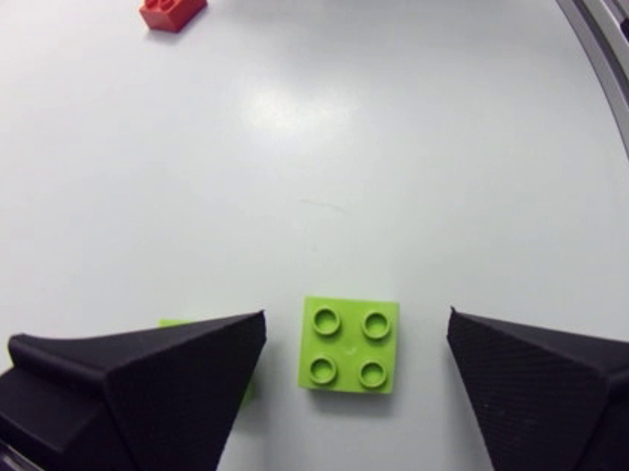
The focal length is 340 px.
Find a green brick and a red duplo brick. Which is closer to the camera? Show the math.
Green brick: at (348, 338), depth ≈ 10.5 cm
Red duplo brick: at (171, 5), depth ≈ 14.8 cm
Depths: 10.5 < 14.8
Closer to the camera: green brick
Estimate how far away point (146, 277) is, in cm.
12.8
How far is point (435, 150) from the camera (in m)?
0.145
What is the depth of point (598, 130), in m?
0.153
